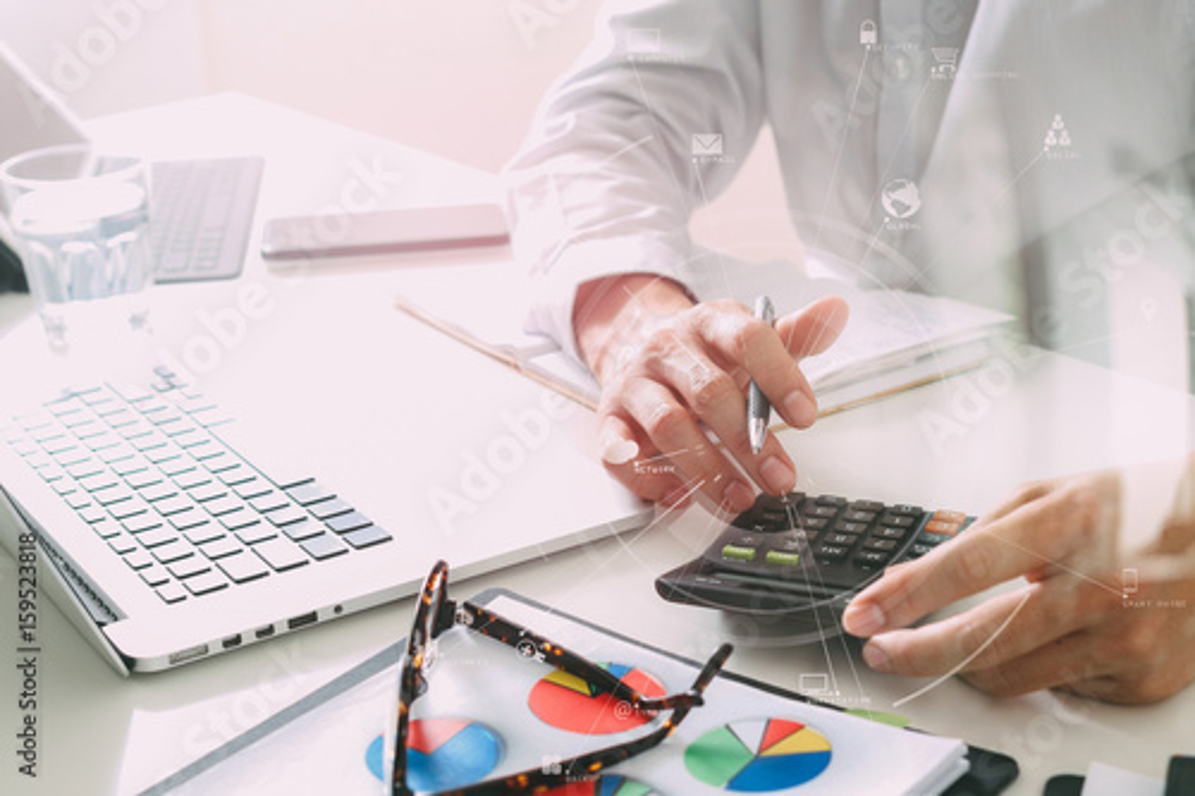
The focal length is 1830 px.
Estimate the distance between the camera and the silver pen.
86.1 cm
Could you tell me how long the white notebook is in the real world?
28.7 cm
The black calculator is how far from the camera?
76.3 cm
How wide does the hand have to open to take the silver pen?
0.8 cm
